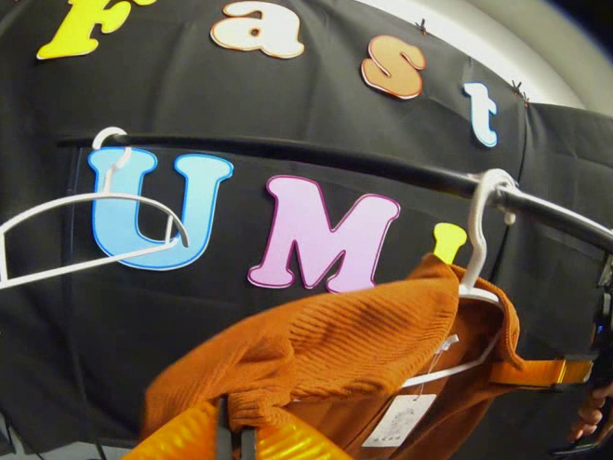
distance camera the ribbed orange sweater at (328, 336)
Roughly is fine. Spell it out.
thirteen centimetres
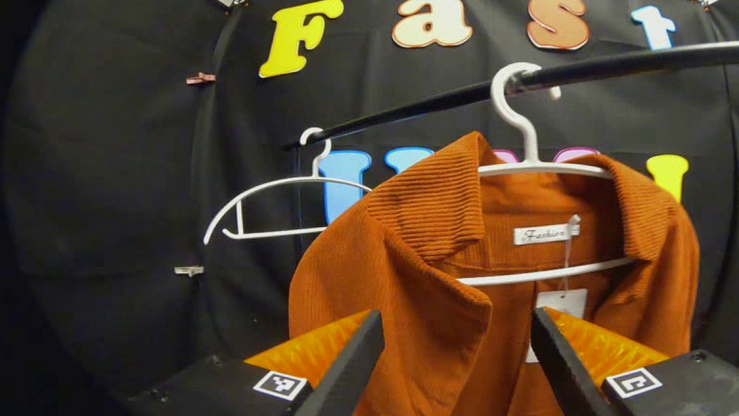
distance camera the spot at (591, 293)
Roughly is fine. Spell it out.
twenty-two centimetres
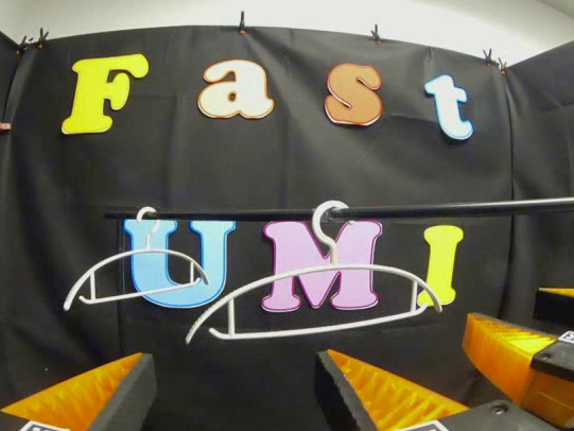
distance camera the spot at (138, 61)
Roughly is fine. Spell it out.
ninety-one centimetres
